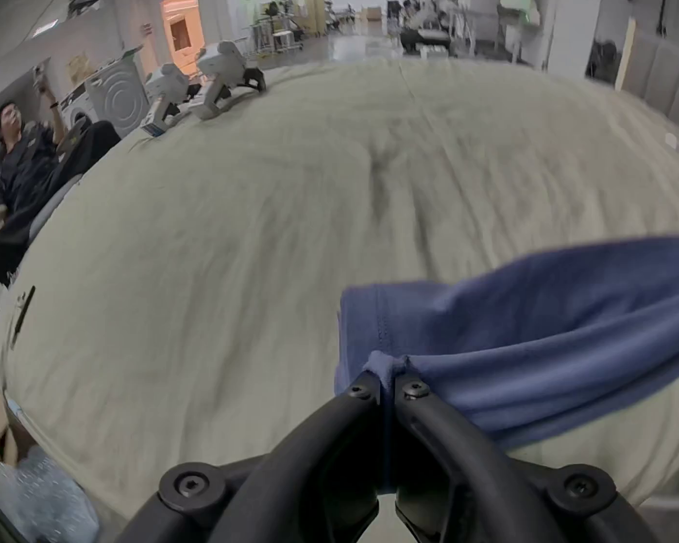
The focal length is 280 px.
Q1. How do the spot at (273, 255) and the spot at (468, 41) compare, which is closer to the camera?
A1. the spot at (273, 255)

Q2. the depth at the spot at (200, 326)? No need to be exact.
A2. 203 millimetres

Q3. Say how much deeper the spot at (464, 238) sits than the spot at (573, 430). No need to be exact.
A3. 107 millimetres

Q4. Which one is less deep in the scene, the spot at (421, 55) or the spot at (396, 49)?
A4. the spot at (421, 55)

